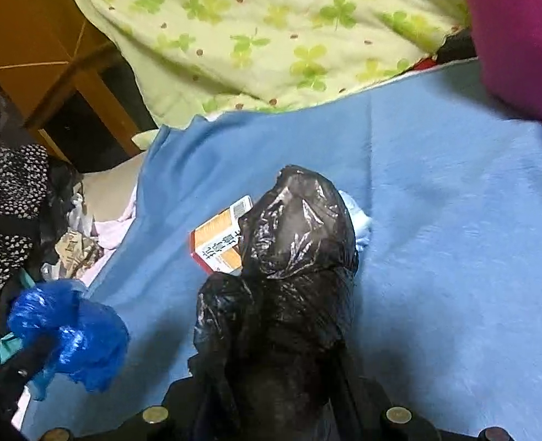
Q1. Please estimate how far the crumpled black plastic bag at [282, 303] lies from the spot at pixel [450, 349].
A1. 14.0 centimetres

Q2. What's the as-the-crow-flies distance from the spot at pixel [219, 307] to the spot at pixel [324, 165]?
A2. 36.4 centimetres

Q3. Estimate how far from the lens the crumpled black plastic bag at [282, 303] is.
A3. 10.8 centimetres

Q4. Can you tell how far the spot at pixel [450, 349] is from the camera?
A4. 18.0 centimetres

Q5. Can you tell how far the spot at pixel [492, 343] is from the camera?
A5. 16.7 centimetres

